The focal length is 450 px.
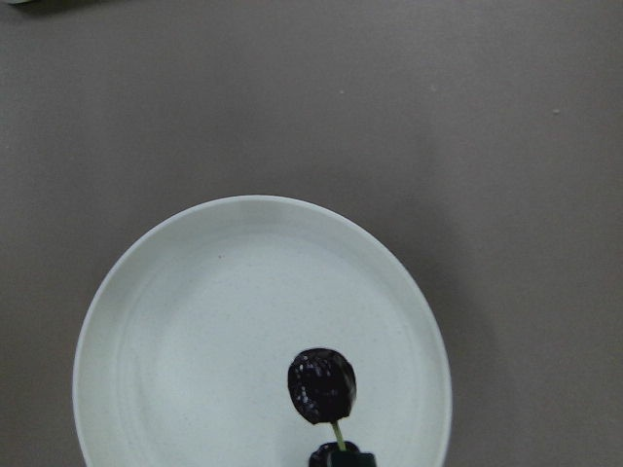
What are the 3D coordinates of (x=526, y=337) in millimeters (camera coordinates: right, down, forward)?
(115, 56, 241)

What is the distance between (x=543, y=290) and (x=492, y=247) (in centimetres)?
3.5

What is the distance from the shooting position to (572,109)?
0.249m

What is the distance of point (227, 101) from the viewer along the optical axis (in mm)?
280

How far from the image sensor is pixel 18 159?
0.299 meters

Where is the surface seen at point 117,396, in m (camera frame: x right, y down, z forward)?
(-0.111, 0.094, 0.256)

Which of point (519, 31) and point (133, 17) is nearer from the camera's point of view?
point (519, 31)

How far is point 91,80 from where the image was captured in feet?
0.971

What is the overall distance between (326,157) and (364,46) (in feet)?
0.233

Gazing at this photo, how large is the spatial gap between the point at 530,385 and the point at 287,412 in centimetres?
13.1

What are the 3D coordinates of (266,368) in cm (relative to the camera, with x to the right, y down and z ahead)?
(-2.6, 7.7, 25.5)

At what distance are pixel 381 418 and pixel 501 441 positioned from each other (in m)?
0.065

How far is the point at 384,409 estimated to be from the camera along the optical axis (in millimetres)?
241

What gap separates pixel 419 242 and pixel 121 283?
0.168 metres

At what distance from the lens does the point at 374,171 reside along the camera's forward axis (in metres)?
0.261

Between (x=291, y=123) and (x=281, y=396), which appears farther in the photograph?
(x=291, y=123)

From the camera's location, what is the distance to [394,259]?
0.223 metres

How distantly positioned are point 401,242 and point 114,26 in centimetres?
23.4

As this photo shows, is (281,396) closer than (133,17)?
Yes

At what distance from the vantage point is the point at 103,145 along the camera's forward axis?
11.41 inches

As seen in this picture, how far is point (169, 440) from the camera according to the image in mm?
257
